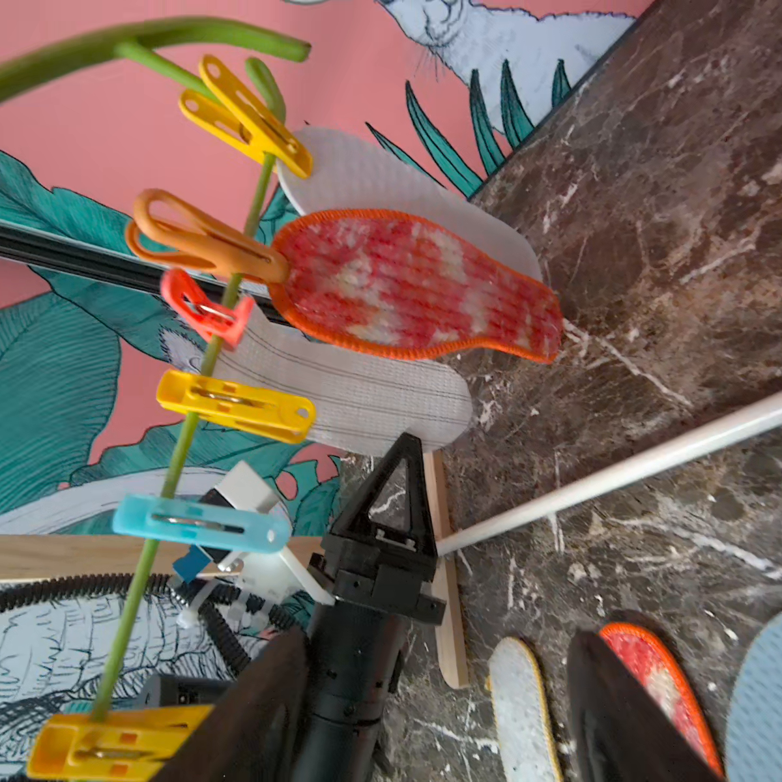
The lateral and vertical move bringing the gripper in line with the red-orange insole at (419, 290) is eight millimetres to the left and thirty-one millimetres up.
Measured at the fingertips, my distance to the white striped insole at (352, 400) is one hundred ninety-four millimetres.
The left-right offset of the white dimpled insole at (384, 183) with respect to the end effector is twenty-seven millimetres to the left.
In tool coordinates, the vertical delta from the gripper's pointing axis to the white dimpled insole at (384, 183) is eighty-one millimetres up.
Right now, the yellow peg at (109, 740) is one hundred thirteen millimetres from the gripper tips.
